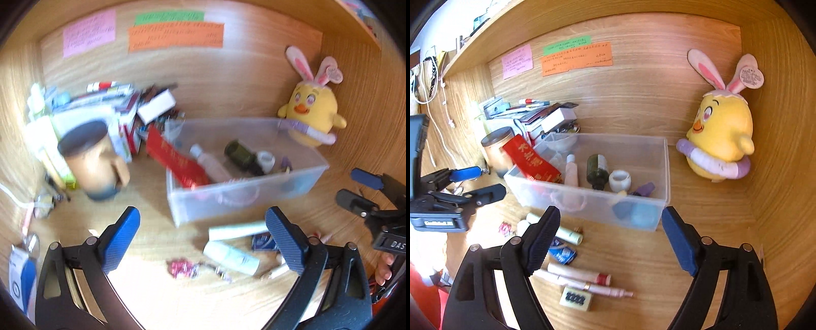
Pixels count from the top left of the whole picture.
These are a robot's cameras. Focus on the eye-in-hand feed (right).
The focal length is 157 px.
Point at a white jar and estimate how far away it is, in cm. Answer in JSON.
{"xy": [619, 181], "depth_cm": 27.2}
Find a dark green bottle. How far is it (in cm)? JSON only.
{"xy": [597, 170], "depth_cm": 27.0}
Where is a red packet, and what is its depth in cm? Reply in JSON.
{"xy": [534, 162], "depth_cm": 27.4}
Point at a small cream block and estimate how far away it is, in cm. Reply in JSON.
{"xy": [576, 299], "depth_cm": 12.7}
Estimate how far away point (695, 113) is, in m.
0.325
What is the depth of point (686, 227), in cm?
7.9
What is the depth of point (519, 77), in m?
0.379
